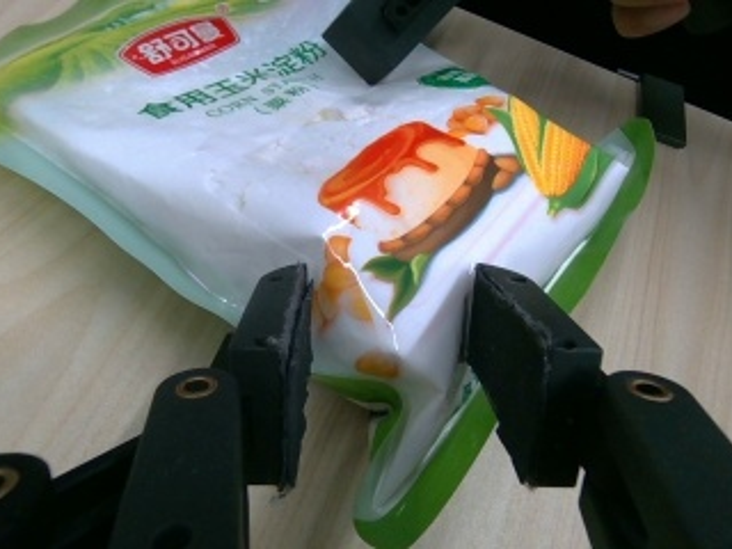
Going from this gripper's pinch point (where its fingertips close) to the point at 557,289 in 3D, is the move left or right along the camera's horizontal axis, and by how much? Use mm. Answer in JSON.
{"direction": "right", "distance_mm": 38}

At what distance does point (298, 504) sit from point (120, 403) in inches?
2.09

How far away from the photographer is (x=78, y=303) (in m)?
0.138

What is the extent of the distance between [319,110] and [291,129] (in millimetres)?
12

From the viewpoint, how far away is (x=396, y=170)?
11.7 cm

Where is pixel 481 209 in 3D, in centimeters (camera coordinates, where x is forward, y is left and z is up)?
(11.4, -2.6, 1.5)

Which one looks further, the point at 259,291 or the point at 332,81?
the point at 332,81

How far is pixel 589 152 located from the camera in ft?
0.399

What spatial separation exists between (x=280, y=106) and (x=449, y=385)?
0.085 meters

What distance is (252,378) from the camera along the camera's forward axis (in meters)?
0.068

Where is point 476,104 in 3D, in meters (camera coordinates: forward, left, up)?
(0.127, -0.028, 0.043)

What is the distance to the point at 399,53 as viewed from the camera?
0.152m

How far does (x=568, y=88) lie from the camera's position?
23.1 cm

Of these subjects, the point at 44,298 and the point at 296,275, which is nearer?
the point at 296,275

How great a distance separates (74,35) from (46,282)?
3.10 inches

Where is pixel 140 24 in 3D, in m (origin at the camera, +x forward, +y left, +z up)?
(0.160, 0.075, 0.083)

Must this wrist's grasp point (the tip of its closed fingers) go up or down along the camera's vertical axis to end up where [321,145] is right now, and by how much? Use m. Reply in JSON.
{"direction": "up", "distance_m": 0.035}

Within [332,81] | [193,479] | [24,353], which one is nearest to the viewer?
[193,479]

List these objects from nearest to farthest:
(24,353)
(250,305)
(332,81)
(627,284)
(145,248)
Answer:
(250,305) → (145,248) → (24,353) → (332,81) → (627,284)

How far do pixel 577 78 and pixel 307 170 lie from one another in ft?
0.619

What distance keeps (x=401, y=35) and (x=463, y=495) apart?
0.132 m

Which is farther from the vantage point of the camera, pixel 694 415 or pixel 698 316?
pixel 698 316

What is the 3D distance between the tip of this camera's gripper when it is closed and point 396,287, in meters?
0.024

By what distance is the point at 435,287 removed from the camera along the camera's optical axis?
3.54 inches

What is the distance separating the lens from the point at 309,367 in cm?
9.0

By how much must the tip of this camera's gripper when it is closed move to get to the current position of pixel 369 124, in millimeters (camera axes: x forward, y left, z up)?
(5, 5, 42)

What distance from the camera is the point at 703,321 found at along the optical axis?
0.175 m
